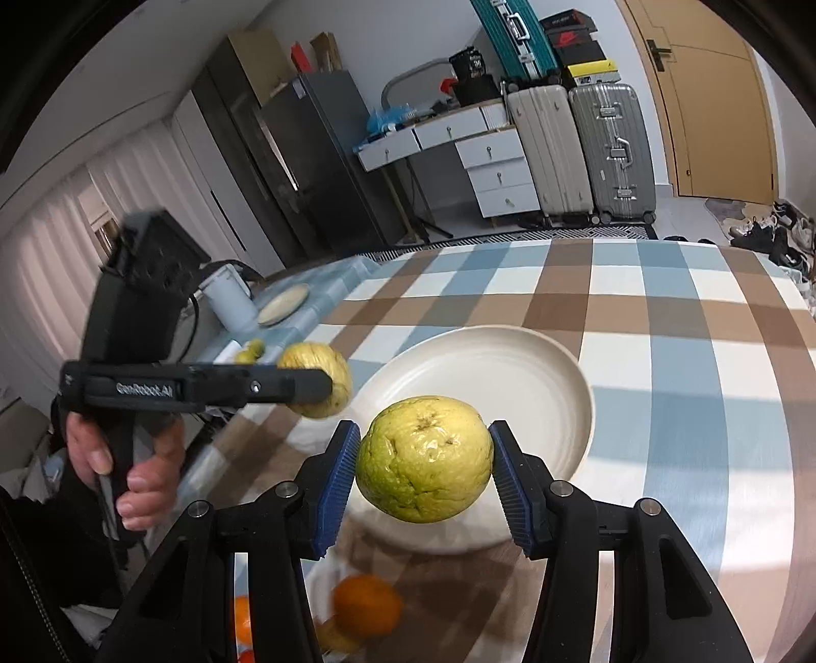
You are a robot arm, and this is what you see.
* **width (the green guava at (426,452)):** 1.8 inches
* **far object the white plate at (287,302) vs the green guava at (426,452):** the white plate
